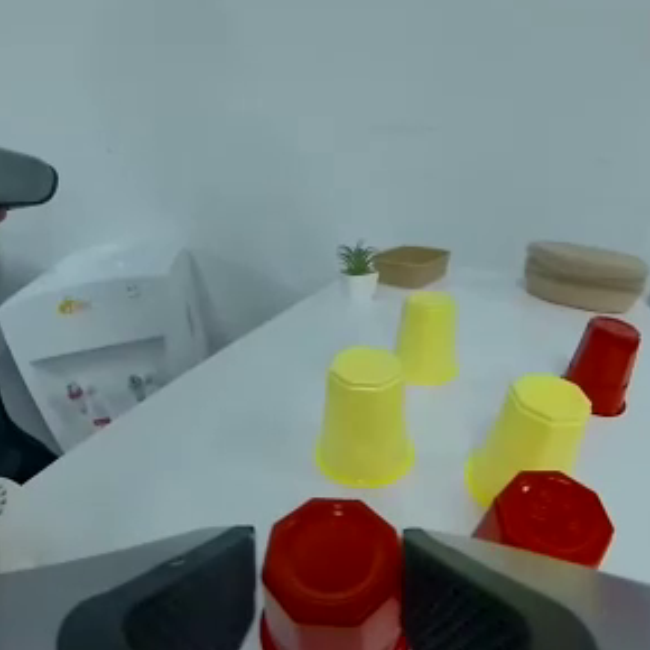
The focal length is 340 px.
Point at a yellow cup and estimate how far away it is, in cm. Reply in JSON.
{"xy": [366, 449], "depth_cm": 21.4}
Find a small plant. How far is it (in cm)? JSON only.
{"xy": [357, 258], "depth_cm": 52.1}
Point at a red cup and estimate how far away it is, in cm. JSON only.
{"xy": [606, 357], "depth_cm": 25.3}
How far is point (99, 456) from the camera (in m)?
0.253
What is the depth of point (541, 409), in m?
0.168
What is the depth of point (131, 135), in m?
0.569
